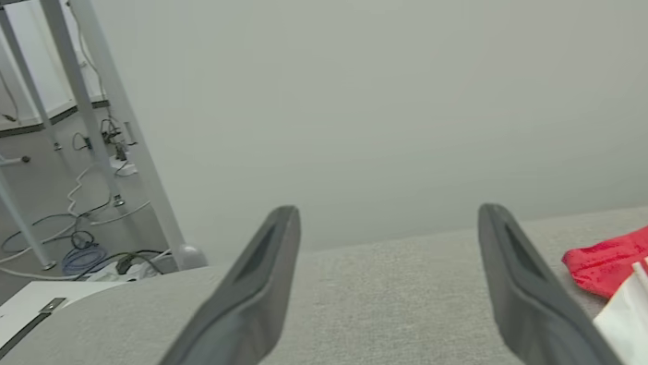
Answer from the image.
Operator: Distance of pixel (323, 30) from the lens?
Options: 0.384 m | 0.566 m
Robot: 0.566 m
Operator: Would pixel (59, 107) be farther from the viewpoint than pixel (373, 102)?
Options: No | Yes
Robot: Yes
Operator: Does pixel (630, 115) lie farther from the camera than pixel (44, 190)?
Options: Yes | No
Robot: No
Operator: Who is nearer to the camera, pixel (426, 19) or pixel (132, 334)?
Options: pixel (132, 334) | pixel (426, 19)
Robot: pixel (132, 334)
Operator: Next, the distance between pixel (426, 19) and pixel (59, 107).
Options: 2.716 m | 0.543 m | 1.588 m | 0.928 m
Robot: 2.716 m
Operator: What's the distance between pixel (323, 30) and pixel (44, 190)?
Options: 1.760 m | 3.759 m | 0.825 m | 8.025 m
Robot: 1.760 m
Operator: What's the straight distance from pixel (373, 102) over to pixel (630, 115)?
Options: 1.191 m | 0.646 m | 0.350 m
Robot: 0.350 m
